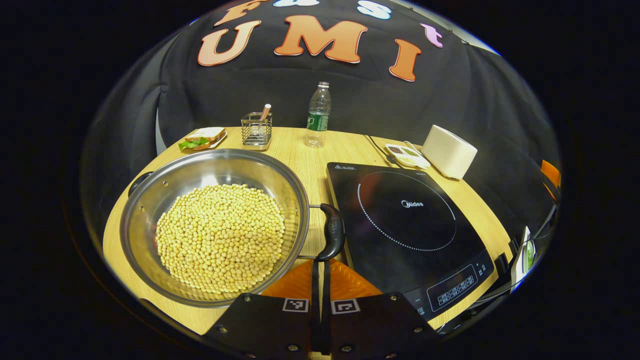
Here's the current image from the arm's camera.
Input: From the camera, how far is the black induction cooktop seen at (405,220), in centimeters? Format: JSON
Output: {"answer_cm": 20.1}
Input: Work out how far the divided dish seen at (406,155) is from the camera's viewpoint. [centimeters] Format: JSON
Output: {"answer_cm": 47.4}
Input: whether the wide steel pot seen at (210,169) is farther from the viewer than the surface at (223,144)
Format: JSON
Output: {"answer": false}
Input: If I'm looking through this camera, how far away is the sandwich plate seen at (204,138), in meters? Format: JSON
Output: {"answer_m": 0.363}
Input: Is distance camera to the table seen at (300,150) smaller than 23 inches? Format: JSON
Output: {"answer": true}
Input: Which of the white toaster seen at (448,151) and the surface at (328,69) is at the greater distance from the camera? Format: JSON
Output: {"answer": "surface at (328,69)"}
